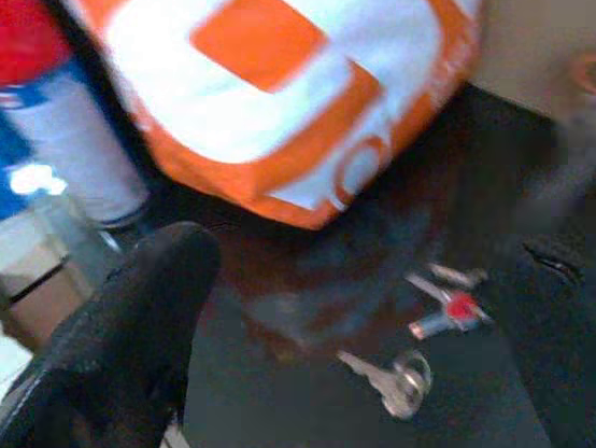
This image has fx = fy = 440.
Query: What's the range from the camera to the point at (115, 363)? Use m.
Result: about 0.062 m
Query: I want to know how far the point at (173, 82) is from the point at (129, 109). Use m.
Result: about 0.073 m
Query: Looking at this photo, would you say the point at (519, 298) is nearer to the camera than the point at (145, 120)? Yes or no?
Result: yes
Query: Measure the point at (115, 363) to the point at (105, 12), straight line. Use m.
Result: about 0.230 m
